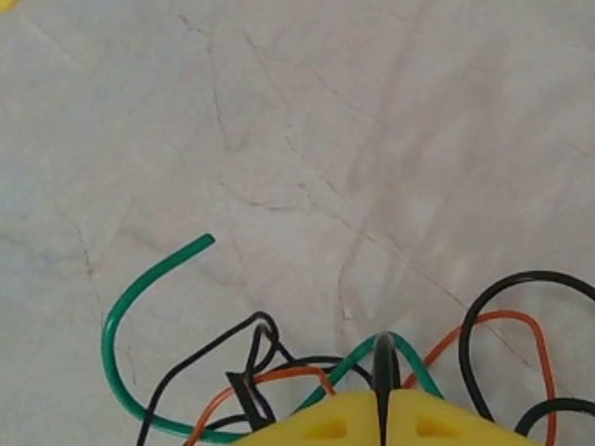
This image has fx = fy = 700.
<question>Calculate the distance from the surface at (174, 248) to the surface at (321, 411).
a. 16.7 cm
b. 11.6 cm
c. 24.2 cm</question>
<answer>a.</answer>
<question>Report the depth value at the surface at (248, 34).
a. 53.9 cm
b. 27.2 cm</question>
<answer>b.</answer>
<question>What is the direct line distance between the surface at (20, 227) and the surface at (248, 34)?
a. 5.6 cm
b. 2.6 cm
c. 12.2 cm
d. 26.4 cm</question>
<answer>c.</answer>
